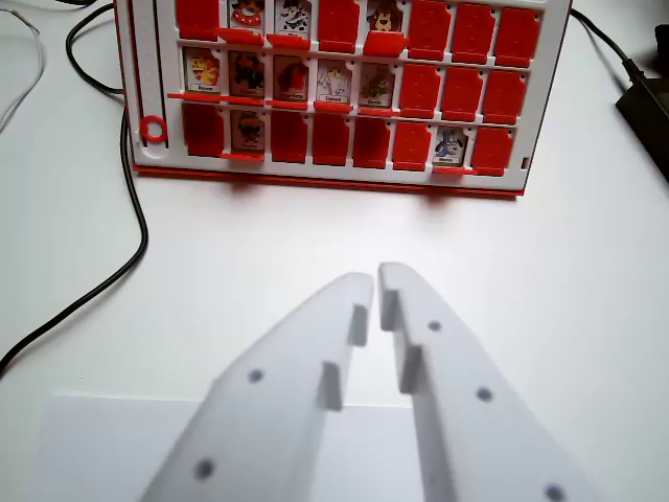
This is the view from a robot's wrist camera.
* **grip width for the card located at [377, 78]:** 2.4 cm
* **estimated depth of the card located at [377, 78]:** 26.3 cm
